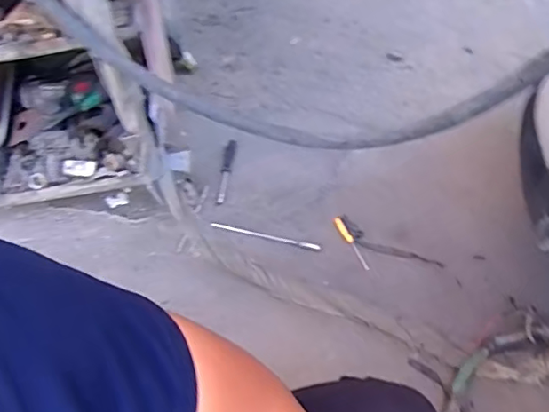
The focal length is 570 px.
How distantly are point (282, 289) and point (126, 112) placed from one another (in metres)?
0.431

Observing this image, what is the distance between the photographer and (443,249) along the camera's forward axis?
1113mm

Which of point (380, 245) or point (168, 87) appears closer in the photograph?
point (168, 87)

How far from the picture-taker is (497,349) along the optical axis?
3.158 feet

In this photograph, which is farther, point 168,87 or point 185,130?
point 185,130

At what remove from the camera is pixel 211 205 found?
3.995ft

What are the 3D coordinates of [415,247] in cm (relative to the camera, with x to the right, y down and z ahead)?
(27.7, 8.1, 112.2)

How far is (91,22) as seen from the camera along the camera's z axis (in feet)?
2.527

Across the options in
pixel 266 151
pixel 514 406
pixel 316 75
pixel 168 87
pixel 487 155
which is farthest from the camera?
pixel 316 75

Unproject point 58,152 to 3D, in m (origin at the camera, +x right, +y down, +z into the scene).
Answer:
(-0.442, -0.110, 1.166)

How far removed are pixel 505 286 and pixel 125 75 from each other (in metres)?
0.774

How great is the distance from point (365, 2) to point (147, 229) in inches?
33.47

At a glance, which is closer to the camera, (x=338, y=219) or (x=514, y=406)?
(x=514, y=406)

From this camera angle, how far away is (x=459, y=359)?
969 millimetres

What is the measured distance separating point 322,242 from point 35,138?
24.14 inches

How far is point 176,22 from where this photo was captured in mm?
1447

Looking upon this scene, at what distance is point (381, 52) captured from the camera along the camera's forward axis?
1.458m

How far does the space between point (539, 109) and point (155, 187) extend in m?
0.631

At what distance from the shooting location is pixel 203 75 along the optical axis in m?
1.432

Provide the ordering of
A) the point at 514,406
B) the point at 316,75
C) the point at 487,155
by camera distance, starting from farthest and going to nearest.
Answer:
1. the point at 316,75
2. the point at 487,155
3. the point at 514,406

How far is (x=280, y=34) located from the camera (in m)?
1.495

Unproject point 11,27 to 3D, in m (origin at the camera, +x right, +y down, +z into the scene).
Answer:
(-0.458, -0.311, 0.997)

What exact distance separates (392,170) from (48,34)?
0.699 meters
